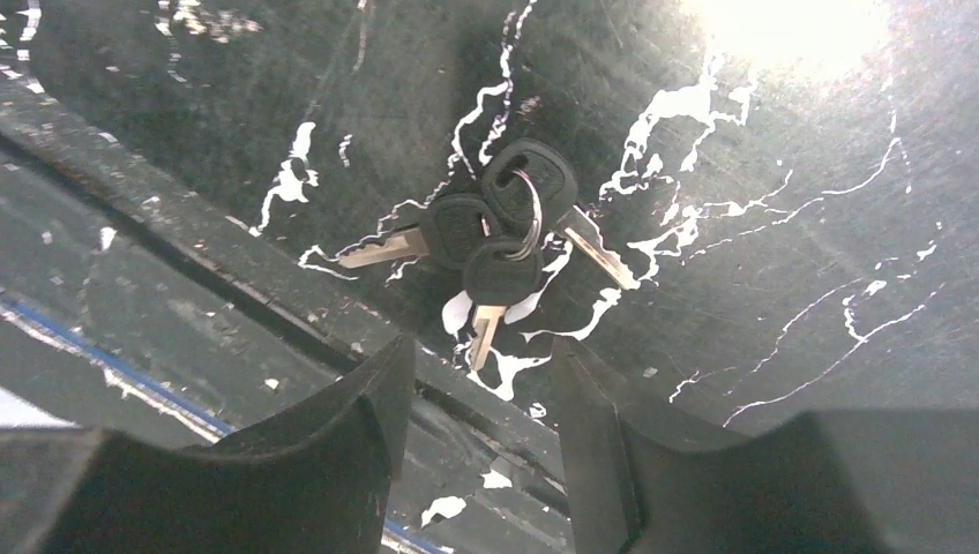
Q1. left or right to line up w/ the tiny key at pixel column 528, row 158? Tell me briefly.
A1. Hmm, right.

Q2. Robot, how far forward along the tool axis is the tiny key at pixel column 528, row 158 from your fingertips? Round it. Tell me briefly.
A2. Around 3 centimetres to go.

